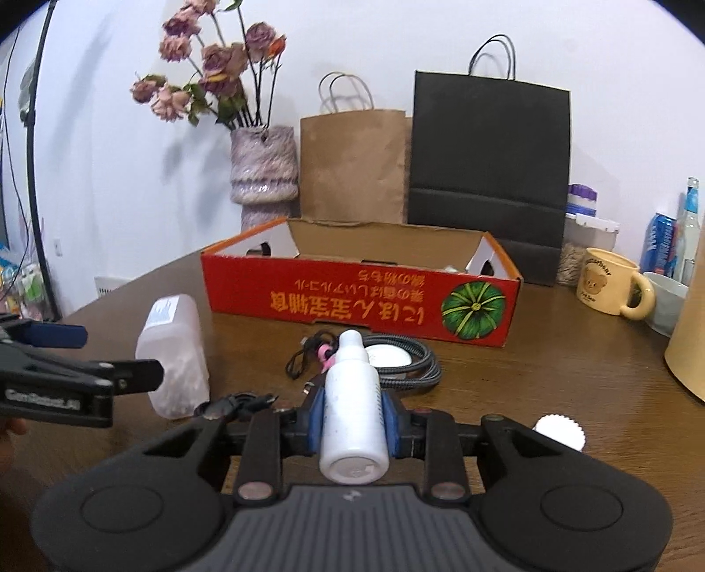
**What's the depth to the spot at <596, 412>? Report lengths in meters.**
0.204 m

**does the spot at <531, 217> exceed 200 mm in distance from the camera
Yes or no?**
yes

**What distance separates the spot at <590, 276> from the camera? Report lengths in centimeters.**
38.6 cm

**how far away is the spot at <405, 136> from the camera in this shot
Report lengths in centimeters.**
50.2 cm

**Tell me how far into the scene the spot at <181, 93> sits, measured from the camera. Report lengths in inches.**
16.6 in

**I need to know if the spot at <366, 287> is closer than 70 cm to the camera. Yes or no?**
yes

